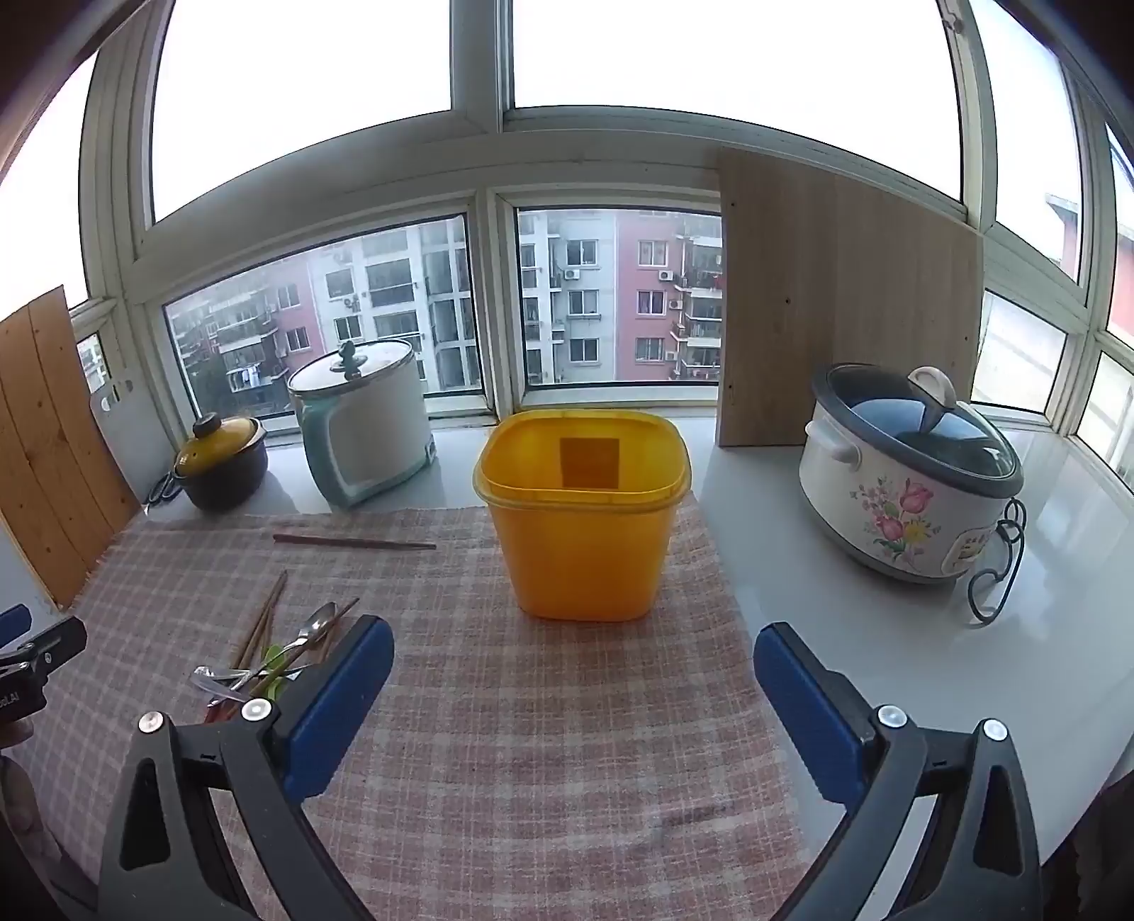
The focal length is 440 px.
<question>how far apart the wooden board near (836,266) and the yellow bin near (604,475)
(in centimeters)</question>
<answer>45 centimeters</answer>
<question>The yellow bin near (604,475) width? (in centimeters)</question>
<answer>12 centimeters</answer>
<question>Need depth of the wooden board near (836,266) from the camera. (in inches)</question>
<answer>18 inches</answer>
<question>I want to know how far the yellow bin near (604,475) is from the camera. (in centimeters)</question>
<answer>38 centimeters</answer>
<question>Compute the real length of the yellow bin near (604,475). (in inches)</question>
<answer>7 inches</answer>
